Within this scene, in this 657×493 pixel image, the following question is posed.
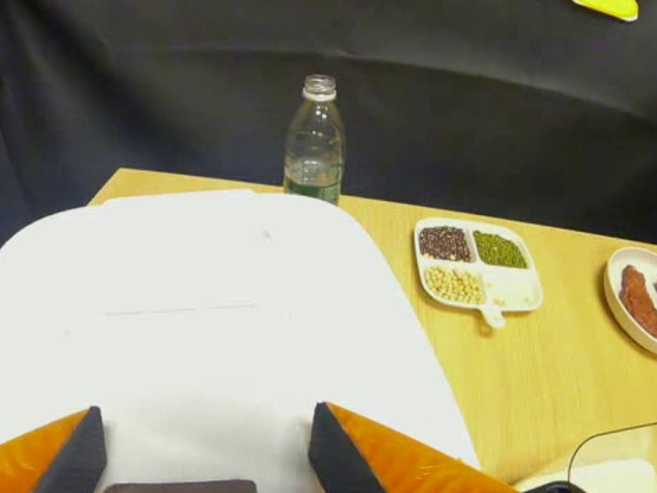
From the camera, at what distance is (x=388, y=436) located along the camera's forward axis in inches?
5.43

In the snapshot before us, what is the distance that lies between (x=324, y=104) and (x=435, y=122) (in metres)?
0.295

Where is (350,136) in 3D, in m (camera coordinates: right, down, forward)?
(0.037, -0.183, 0.642)

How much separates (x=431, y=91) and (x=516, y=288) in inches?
12.89

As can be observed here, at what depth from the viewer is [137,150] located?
0.630 metres

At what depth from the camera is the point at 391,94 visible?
0.597 metres

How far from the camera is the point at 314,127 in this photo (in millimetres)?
400

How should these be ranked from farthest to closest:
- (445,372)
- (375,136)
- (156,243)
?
(375,136), (445,372), (156,243)

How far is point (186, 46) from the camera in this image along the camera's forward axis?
0.531 m

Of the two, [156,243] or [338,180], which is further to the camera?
[338,180]

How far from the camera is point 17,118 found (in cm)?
57.3

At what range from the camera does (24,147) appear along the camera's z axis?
0.612 meters

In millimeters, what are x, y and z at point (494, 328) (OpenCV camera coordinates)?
(174, 94, 430)

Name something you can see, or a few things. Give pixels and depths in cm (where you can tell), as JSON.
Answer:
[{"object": "grain tray", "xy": [477, 264], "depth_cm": 49.4}, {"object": "bottle", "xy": [315, 140], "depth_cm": 40.7}, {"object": "wooden bench", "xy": [564, 370], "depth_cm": 39.0}, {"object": "plate", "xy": [654, 300]}]

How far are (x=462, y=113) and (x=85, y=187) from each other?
62.7cm

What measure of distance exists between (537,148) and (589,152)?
0.322 feet

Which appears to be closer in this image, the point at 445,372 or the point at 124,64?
the point at 445,372

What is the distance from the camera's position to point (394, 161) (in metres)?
0.667
